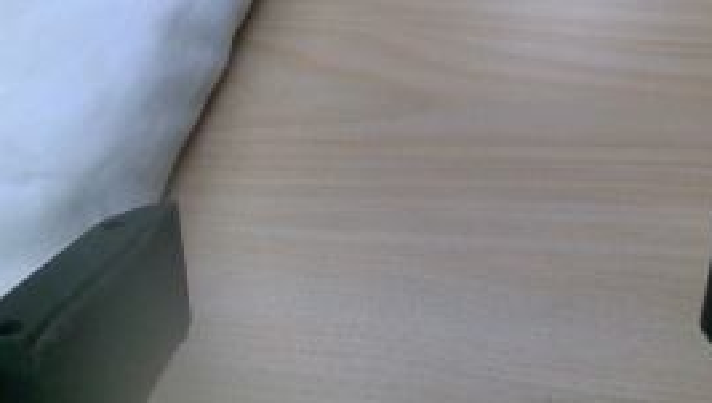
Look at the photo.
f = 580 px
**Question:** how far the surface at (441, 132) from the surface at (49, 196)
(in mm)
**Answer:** Roughly 107 millimeters.

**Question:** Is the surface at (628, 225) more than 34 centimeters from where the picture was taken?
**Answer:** No.

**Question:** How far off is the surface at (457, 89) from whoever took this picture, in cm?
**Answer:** Roughly 18.4 centimeters.

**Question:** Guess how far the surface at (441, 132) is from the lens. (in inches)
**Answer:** Roughly 6.9 inches.

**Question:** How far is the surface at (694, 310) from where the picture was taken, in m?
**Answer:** Roughly 0.143 meters.

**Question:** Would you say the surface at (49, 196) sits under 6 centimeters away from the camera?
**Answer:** No.

